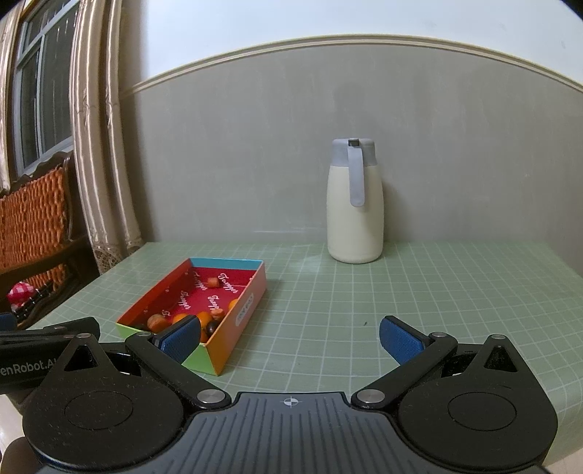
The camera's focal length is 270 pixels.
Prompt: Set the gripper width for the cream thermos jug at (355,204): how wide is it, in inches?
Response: 4.8 in

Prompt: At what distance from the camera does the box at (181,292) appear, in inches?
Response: 19.8 in

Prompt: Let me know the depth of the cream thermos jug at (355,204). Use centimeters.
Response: 49.1 cm

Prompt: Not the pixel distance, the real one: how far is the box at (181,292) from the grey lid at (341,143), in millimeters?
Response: 433 mm

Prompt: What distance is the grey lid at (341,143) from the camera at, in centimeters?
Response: 51.4 cm

